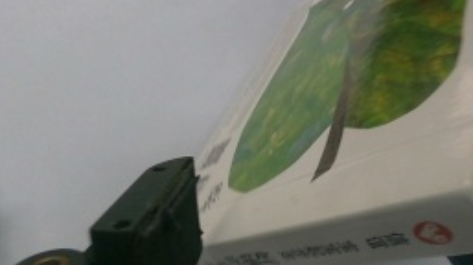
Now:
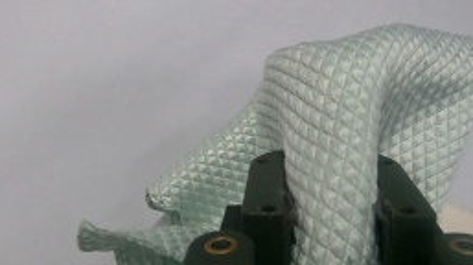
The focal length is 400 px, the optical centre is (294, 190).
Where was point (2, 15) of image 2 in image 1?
out of view
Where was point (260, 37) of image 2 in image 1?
out of view
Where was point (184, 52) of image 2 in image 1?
out of view
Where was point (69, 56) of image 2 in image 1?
out of view
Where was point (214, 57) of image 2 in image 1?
out of view
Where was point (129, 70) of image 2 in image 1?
out of view
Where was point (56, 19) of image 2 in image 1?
out of view
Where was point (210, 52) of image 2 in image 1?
out of view
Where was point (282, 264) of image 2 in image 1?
on the gripper
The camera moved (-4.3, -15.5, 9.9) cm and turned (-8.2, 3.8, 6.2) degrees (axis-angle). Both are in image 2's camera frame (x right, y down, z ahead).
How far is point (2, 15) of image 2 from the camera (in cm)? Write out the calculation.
Match in image 1: out of view, so can't triangulate
Depth ≈ 15.3 cm
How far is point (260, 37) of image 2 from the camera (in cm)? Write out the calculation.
Match in image 1: out of view, so can't triangulate
Depth ≈ 16.5 cm
